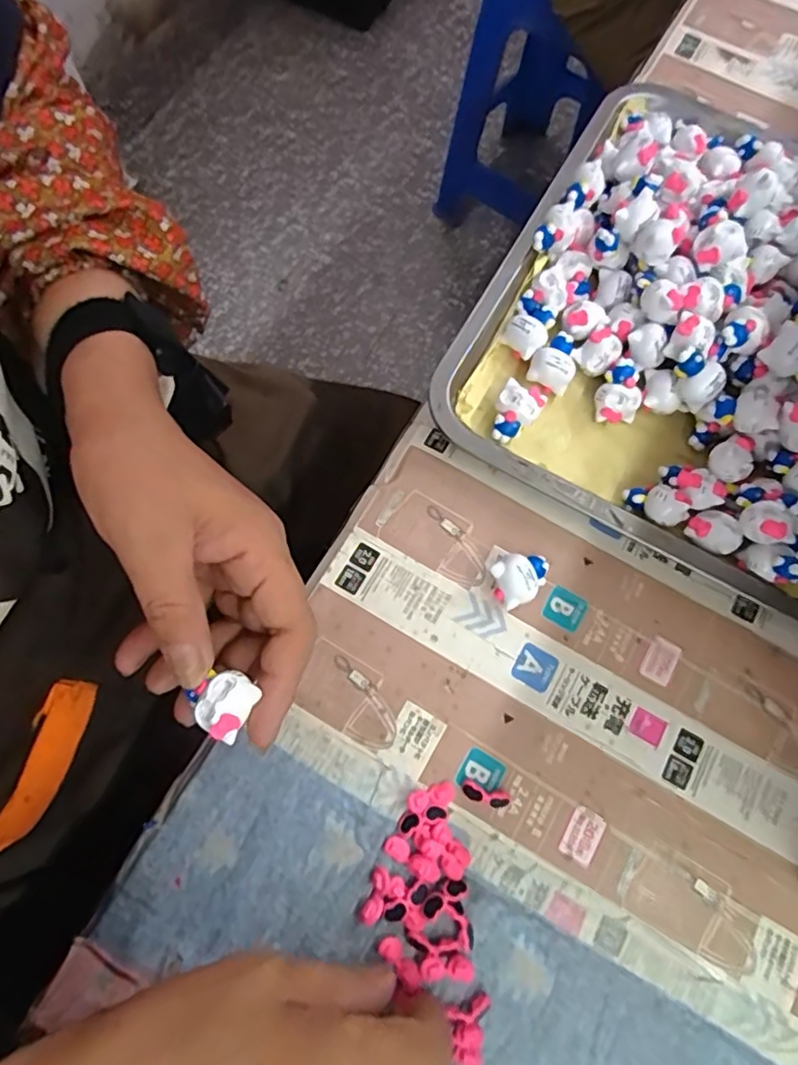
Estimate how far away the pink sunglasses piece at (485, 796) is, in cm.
29.5
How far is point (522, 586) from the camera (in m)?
0.31
